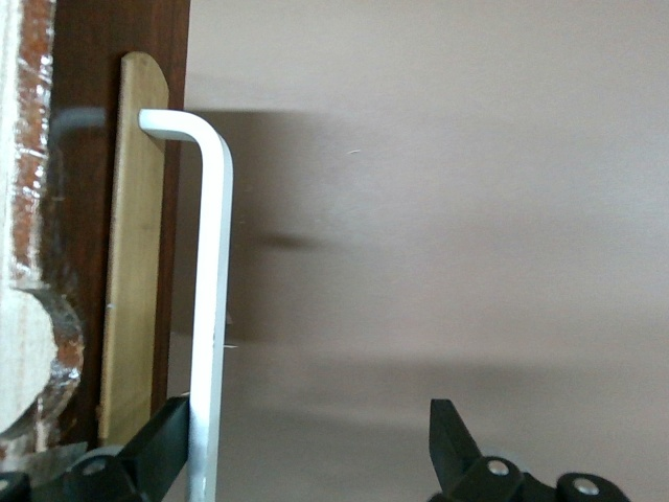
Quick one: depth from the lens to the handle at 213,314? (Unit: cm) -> 14.1 centimetres
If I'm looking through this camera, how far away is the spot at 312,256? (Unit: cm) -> 28.8 centimetres
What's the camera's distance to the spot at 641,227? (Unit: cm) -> 26.7 centimetres
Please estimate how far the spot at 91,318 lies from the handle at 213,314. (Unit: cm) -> 3.8 centimetres
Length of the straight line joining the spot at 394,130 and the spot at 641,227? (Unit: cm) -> 17.7 centimetres
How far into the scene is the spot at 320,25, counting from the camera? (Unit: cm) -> 28.9 centimetres
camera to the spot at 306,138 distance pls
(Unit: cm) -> 28.9 centimetres
